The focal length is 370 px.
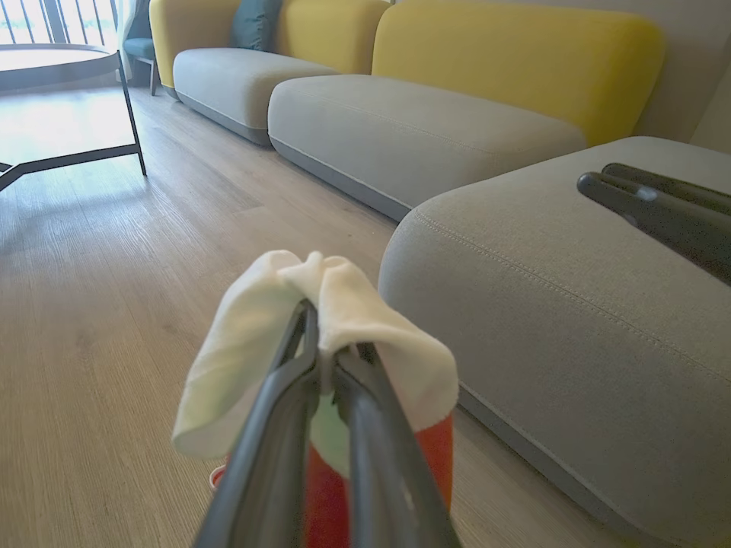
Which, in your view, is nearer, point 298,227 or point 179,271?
point 179,271

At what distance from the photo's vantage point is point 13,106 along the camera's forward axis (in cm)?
201.7

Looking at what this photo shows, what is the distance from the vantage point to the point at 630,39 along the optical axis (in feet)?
3.464

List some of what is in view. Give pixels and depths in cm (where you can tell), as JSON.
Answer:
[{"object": "white cloth", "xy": [250, 335]}, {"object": "seat", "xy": [585, 320], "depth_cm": 45.4}]

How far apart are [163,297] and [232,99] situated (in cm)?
125.1

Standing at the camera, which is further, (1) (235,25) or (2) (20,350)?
(1) (235,25)

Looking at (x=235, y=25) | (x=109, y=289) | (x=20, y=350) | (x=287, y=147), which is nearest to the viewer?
(x=20, y=350)

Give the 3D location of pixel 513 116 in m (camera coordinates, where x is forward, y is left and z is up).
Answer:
(1.112, -0.434, 0.465)

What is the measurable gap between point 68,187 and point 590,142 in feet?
5.973

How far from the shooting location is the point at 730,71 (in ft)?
3.780

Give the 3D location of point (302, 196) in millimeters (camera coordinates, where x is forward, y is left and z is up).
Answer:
(1392, 241, 295)

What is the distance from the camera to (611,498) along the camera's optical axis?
1.605ft

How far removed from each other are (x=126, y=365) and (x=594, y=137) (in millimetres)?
1430

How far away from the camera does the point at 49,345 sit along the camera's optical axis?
72.9cm

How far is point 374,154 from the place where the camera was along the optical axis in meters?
1.182

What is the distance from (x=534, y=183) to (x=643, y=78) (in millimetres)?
844

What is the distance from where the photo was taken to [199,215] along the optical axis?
3.983ft

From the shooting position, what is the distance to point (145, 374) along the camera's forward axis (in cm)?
70.5
